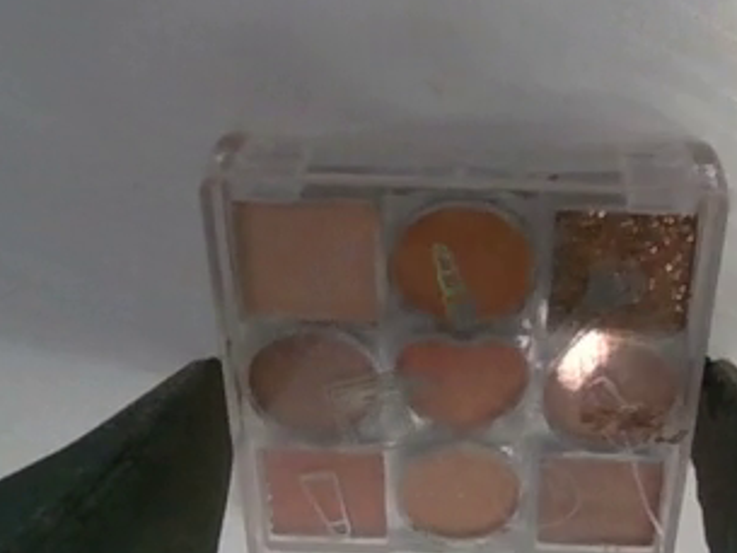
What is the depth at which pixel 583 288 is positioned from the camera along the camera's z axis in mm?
132

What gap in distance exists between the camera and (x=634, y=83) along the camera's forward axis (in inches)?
4.97

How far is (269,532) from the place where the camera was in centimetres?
15.9

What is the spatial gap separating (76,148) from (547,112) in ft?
0.204

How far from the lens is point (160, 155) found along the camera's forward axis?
14.0cm

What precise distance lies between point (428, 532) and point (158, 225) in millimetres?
59

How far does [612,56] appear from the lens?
125 mm

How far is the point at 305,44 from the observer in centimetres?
12.9

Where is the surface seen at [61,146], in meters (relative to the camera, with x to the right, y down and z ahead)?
(-0.040, -0.017, 0.141)

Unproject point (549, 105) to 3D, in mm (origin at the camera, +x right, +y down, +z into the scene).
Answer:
(23, -22, 129)

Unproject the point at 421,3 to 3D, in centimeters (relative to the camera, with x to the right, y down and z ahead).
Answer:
(0.7, -3.3, 12.5)

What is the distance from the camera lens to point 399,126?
13.3 centimetres

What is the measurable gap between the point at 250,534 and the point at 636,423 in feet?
0.200

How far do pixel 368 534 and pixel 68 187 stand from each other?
6.6 centimetres

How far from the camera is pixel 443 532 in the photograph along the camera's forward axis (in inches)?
6.08

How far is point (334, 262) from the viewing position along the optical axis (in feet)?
0.443

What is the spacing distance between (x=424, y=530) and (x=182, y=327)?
0.046 m
